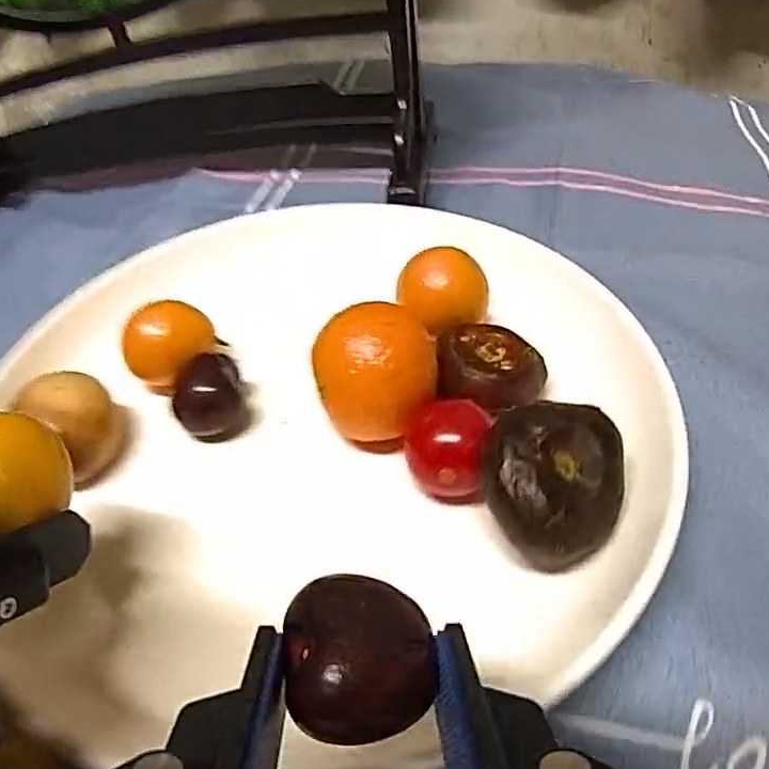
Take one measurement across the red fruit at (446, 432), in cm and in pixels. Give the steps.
Actual size ≈ 3.0 cm
Opposite edges: (435, 496), (453, 398)
Apparent size = √((453 - 435)² + (496 - 398)²) = 100 px
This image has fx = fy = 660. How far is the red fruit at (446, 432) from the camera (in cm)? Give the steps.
Distance from the camera = focal length · actual size / apparent size = 660 · 3.0 / 100 = 19.8 cm
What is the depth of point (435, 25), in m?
0.810
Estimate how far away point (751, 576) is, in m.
0.180
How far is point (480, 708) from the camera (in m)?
0.089
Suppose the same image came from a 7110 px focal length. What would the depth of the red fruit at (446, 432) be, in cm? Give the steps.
Distance from the camera = focal length · actual size / apparent size = 7110 · 3.0 / 100 = 213.3 cm
